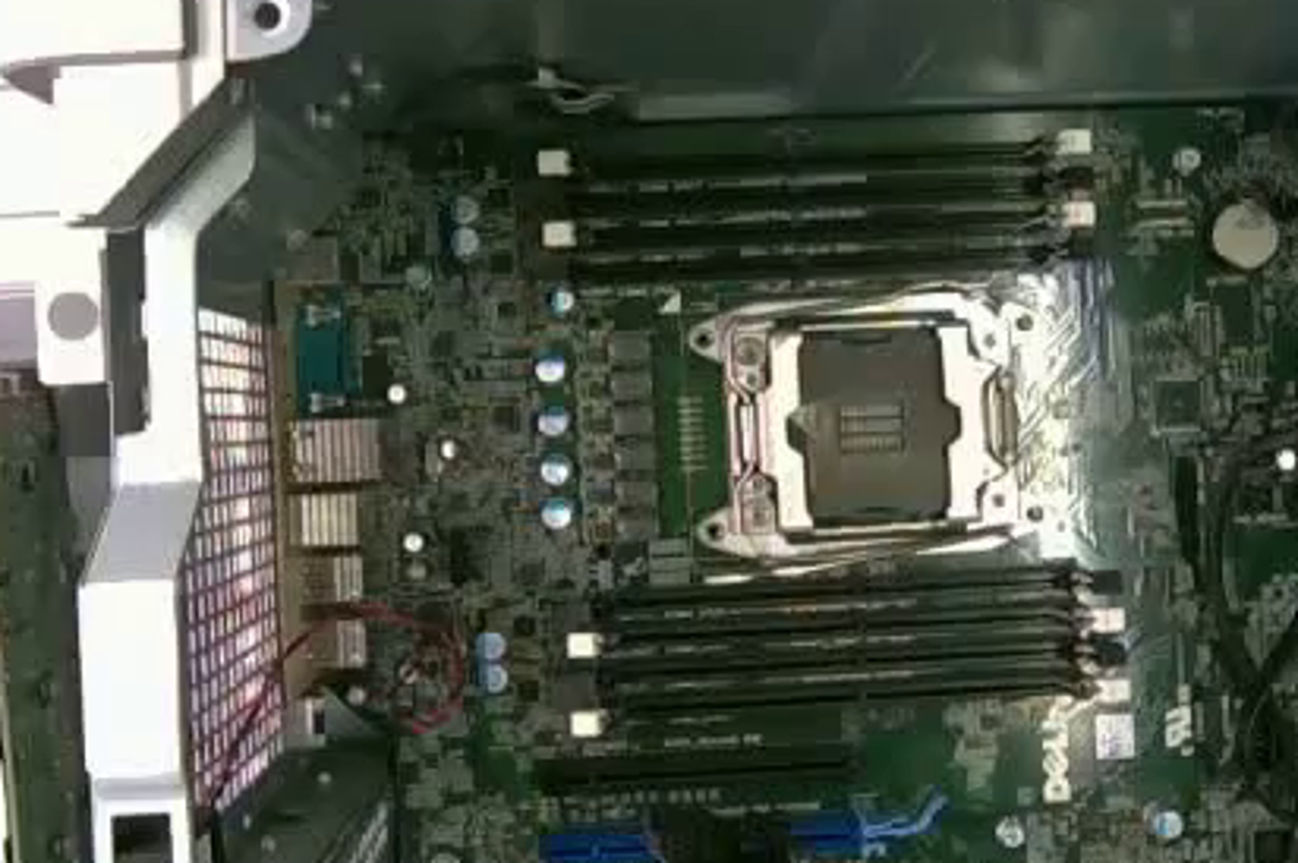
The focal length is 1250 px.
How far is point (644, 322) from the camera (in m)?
0.360
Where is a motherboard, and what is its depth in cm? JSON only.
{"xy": [745, 467], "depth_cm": 35.7}
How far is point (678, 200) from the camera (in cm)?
35.9
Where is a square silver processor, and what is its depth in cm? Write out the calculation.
Pixel: (871, 411)
Opposite edges: (730, 431), (1016, 417)
Apparent span = √((1016 − 730)² + (431 − 417)²) = 286 px
True span ≈ 8.3 cm
Distance = focal length × true span ÷ apparent span = 1250 × 8.3 ÷ 286 = 36.3 cm
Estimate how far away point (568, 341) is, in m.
0.359
